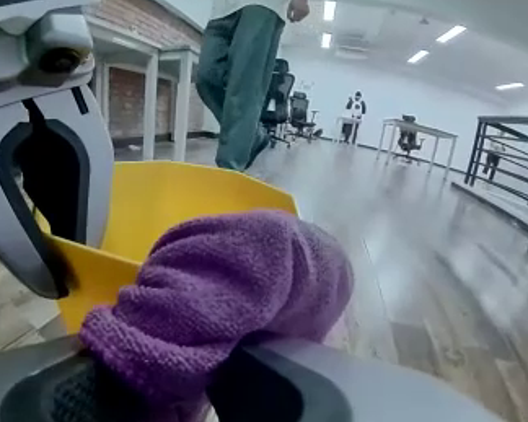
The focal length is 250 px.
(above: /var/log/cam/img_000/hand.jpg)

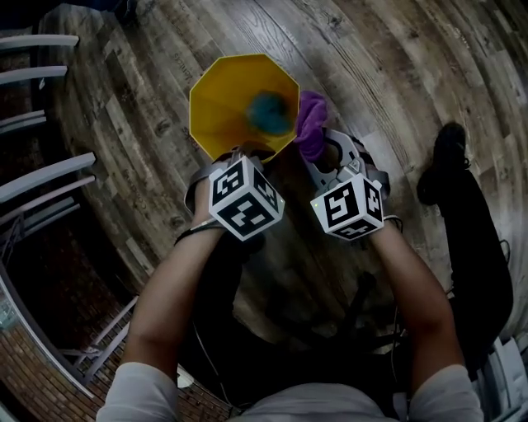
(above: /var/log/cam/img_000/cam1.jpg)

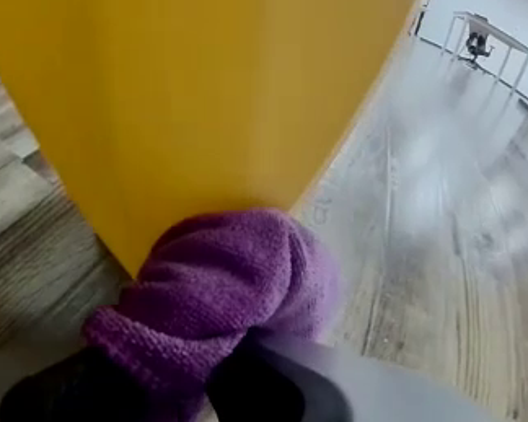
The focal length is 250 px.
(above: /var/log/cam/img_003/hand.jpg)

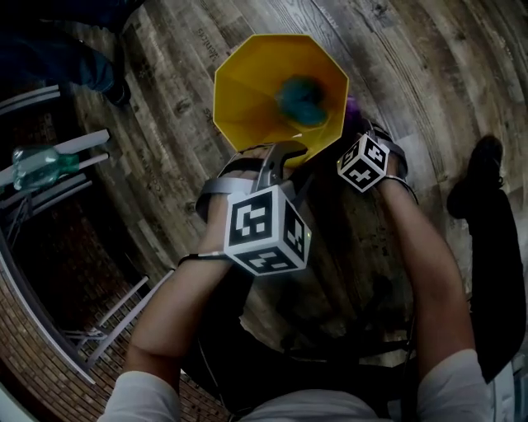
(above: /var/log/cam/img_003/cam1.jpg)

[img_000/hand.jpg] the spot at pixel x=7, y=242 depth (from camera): 7 centimeters
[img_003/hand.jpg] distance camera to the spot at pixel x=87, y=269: 15 centimeters
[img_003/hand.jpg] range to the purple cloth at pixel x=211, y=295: 8 centimeters
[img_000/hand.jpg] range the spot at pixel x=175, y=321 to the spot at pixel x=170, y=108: 278 centimeters
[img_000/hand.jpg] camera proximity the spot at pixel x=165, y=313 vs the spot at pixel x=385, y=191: the spot at pixel x=165, y=313
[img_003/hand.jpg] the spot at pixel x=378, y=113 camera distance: 49 centimeters
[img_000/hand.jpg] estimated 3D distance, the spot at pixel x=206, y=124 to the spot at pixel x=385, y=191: 253 centimeters
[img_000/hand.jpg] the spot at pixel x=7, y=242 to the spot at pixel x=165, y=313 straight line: 8 centimeters
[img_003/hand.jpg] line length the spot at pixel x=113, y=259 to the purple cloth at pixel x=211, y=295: 13 centimeters
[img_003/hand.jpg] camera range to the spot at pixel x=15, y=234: 14 centimeters
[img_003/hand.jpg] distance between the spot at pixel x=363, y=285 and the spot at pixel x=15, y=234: 30 centimeters
